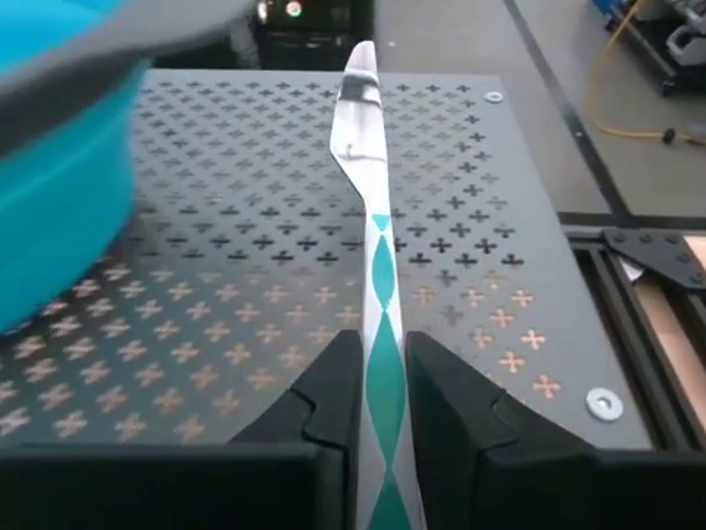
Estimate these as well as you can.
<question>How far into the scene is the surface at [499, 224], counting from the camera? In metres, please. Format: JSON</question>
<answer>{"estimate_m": 0.181}</answer>
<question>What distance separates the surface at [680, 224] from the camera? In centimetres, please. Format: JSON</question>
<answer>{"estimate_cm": 172.2}</answer>
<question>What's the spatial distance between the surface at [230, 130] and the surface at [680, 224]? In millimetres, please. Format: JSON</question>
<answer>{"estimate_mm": 1941}</answer>
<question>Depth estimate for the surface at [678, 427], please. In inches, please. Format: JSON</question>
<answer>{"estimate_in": 10.6}</answer>
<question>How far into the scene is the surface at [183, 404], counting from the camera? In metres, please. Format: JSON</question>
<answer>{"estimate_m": 0.129}</answer>
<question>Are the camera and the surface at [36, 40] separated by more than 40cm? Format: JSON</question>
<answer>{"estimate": false}</answer>
